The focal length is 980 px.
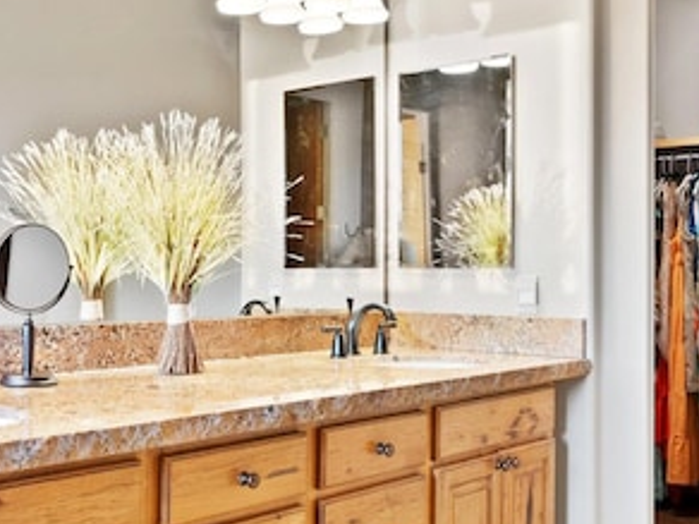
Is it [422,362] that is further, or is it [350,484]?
[422,362]

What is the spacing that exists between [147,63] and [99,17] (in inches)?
7.0

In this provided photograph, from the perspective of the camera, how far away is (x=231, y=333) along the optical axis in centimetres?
280

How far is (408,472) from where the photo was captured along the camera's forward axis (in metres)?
2.28

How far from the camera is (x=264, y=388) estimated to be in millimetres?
2107

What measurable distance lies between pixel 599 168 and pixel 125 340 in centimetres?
146

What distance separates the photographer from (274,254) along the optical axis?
293cm

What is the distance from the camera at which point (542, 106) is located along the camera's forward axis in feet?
9.93

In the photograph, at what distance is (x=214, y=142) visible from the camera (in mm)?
2697

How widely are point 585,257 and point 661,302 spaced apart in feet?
6.55

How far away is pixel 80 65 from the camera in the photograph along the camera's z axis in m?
2.35

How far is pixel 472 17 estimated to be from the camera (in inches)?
124

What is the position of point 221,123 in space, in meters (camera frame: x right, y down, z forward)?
(-0.36, -0.39, 2.75)

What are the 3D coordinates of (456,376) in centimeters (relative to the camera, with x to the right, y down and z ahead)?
(25, 28, 242)

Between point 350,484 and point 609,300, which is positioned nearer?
point 350,484

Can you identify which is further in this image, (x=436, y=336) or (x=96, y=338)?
(x=436, y=336)

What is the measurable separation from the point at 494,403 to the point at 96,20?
1410 millimetres

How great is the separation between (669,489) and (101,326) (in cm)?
359

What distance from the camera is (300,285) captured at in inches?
120

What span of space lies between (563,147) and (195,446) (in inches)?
66.2

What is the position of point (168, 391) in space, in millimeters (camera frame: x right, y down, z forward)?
(-381, 273, 2031)
